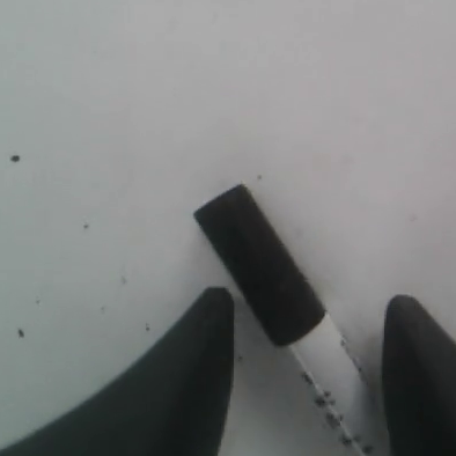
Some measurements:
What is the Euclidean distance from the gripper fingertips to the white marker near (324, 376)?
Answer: approx. 0.9 cm
